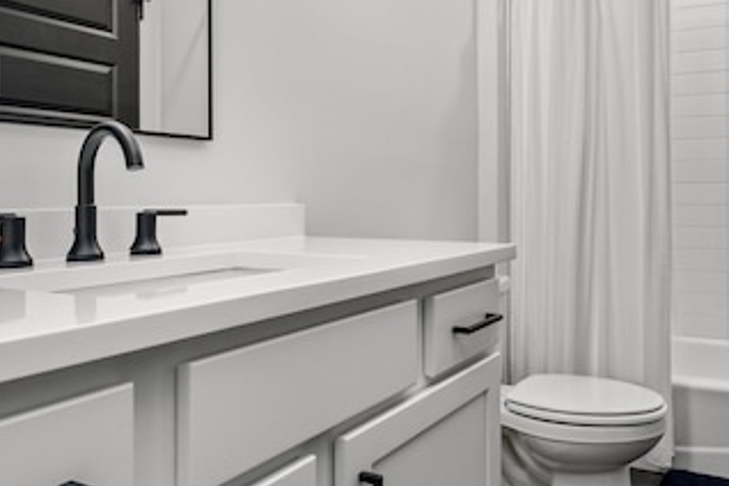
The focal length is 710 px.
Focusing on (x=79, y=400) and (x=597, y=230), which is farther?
(x=597, y=230)

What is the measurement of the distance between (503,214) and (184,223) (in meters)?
1.35

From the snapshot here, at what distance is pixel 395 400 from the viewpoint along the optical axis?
113cm

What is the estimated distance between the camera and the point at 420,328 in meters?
1.18

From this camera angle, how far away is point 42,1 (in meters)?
1.22

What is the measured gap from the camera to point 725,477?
7.45ft

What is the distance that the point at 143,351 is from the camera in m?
0.75

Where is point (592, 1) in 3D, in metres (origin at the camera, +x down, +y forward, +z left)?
(-0.82, 2.25, -0.77)

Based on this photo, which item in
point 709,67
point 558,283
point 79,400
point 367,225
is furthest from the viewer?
point 709,67

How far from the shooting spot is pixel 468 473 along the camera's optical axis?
1298mm

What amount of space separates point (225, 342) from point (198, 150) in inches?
28.4

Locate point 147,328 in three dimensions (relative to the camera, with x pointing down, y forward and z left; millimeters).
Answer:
(77, 714, 193)

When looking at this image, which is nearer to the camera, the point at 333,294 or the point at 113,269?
the point at 333,294

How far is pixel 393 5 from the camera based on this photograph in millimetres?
2032

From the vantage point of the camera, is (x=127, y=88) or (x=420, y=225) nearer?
(x=127, y=88)

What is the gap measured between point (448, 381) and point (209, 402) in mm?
541

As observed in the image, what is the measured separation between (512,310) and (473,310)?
1.20m

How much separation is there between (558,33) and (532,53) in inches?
4.5

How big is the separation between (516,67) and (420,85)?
45 centimetres

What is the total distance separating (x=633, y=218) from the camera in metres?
2.20

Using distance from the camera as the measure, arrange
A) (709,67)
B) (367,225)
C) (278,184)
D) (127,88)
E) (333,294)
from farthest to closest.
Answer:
1. (709,67)
2. (367,225)
3. (278,184)
4. (127,88)
5. (333,294)

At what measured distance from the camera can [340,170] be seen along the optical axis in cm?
185

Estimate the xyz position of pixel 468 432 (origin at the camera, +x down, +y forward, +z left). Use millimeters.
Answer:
(341, 1298, -193)
